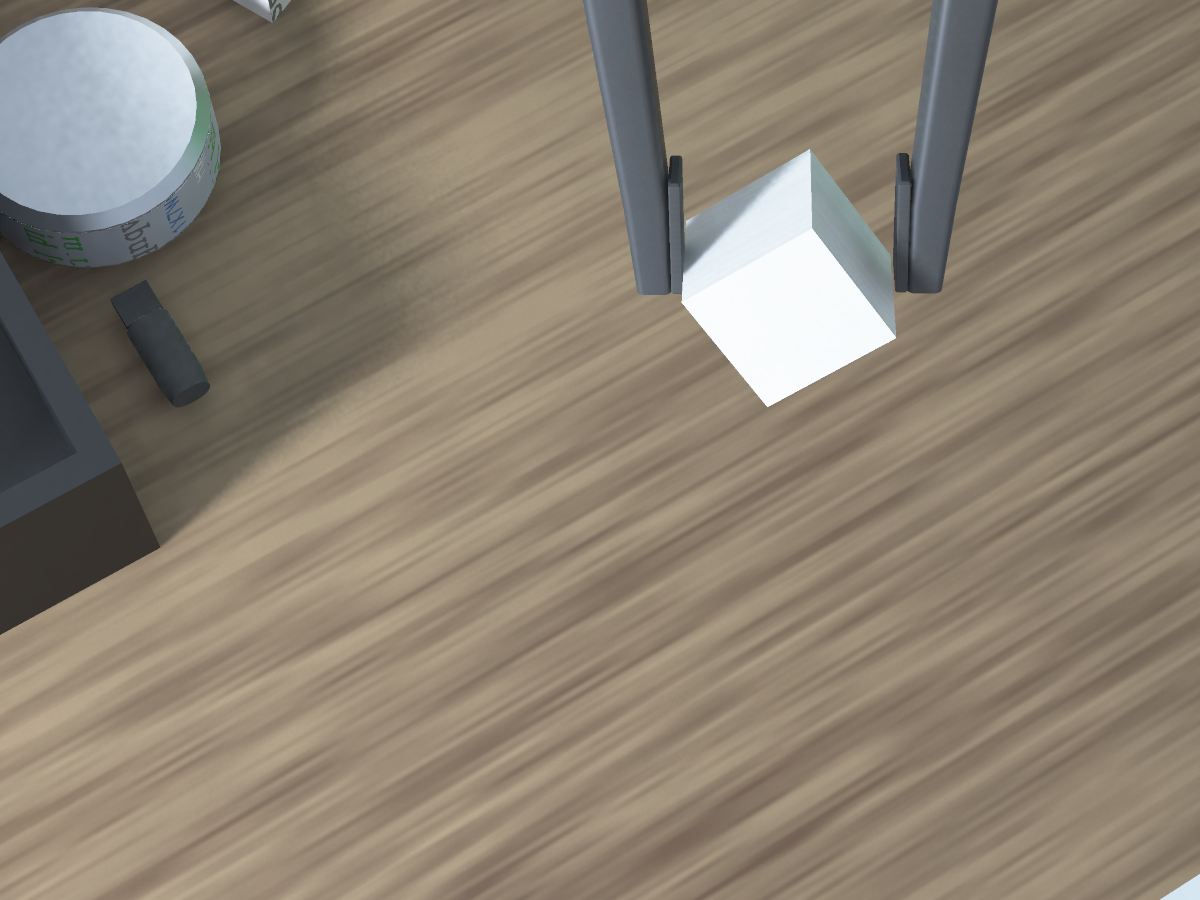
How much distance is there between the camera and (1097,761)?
0.772m

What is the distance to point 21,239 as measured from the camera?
818mm

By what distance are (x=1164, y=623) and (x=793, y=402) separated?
0.140 metres

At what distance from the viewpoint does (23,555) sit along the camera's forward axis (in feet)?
2.433

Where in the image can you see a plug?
(161,345)

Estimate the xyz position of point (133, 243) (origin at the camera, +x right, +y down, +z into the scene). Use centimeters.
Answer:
(-15.5, -6.9, 81.7)

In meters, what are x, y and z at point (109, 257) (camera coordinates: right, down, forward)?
(-0.164, -0.064, 0.821)

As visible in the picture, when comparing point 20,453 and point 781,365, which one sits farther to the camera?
point 20,453

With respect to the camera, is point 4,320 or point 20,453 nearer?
point 4,320

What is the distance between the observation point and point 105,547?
770 millimetres

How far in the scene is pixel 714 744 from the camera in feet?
2.534

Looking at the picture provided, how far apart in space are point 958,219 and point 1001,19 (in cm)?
8.2

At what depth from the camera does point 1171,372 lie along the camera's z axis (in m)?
0.822

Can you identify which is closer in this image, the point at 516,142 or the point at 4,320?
the point at 4,320

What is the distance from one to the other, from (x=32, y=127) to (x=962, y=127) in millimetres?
449

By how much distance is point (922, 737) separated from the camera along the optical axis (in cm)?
77.4

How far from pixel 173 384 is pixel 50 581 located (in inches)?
3.07

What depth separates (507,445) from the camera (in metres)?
0.809
